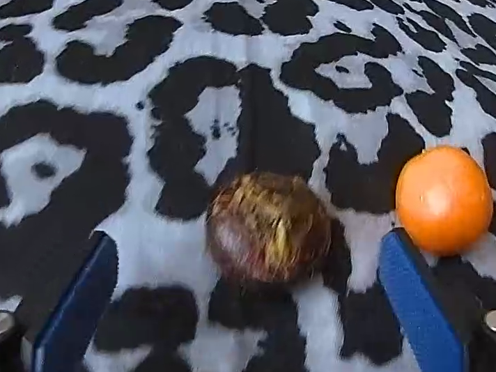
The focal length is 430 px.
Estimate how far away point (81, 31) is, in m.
0.192
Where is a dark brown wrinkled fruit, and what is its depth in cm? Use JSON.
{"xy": [266, 223], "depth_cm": 12.5}
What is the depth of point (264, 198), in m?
0.129
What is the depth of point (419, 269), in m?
0.092
